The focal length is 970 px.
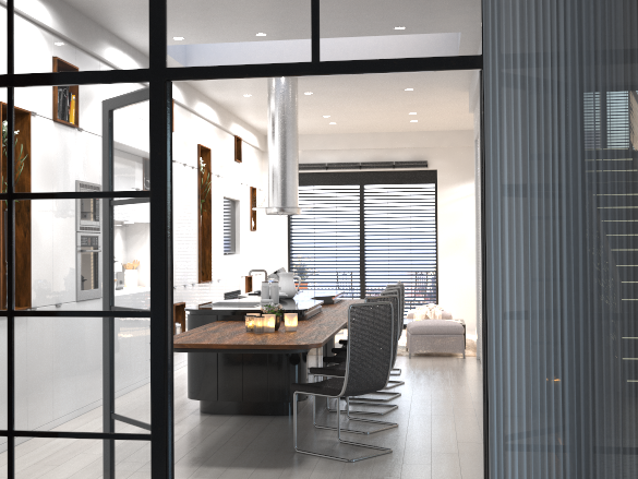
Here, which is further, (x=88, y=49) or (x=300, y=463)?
(x=300, y=463)

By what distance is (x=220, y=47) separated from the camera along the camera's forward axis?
407 cm

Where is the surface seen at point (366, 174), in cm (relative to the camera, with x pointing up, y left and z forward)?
(113, -82, 1669)

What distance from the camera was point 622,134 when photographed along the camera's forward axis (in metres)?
3.62

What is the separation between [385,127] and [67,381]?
12106mm

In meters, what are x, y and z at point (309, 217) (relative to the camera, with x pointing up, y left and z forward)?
(0.38, 0.18, 16.89)

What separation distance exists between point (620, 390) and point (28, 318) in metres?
2.44

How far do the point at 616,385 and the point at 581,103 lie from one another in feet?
3.45

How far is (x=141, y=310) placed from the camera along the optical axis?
4.10 m

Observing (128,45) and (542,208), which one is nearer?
(542,208)

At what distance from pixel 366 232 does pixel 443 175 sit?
167 centimetres

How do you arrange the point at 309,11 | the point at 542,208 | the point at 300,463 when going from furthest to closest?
the point at 300,463
the point at 309,11
the point at 542,208

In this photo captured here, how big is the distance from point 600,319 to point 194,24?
2027 millimetres

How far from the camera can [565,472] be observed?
3641 mm

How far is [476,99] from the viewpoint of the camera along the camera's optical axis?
11236 mm

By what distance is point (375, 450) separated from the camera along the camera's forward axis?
664 centimetres

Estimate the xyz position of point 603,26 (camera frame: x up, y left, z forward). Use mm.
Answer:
(790, -1053, 3649)

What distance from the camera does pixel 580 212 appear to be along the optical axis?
3631mm

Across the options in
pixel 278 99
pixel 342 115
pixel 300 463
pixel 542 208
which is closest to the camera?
pixel 542 208

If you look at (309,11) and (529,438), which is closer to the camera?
(529,438)

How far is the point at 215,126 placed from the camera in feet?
43.0

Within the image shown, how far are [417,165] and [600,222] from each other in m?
12.9

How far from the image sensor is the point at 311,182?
1681cm
